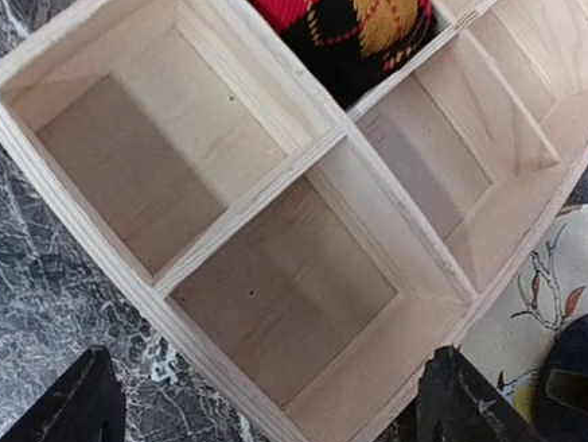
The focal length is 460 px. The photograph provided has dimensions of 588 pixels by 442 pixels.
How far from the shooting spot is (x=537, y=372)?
0.689 ft

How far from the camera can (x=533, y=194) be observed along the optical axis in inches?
6.94

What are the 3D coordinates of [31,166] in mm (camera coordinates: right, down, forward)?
(-69, -14, 108)

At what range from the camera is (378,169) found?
0.139 m

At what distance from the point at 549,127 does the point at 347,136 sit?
0.143 meters

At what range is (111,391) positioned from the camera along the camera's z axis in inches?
2.98

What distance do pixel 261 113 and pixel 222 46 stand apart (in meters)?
0.031

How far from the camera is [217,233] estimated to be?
0.124 meters

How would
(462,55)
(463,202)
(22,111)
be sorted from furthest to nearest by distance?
(463,202), (462,55), (22,111)

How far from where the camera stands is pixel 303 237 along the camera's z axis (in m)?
0.185

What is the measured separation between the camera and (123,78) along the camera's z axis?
0.539 ft

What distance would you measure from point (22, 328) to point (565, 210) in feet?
0.803

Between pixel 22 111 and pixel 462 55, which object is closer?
pixel 22 111

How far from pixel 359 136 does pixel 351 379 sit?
3.45 inches

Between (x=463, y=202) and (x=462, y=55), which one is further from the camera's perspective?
(x=463, y=202)

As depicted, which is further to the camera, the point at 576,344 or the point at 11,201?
the point at 576,344

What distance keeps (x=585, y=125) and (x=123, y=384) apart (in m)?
0.231

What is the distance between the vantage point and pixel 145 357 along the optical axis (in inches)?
6.50

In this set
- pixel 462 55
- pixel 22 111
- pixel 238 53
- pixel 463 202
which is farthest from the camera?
pixel 463 202

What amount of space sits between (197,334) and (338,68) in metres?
0.105

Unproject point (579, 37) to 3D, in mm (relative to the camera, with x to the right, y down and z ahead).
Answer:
(148, -93, 194)

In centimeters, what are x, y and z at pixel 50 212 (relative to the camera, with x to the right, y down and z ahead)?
(-9.1, -0.3, 15.7)

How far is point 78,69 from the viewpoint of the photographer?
138 millimetres
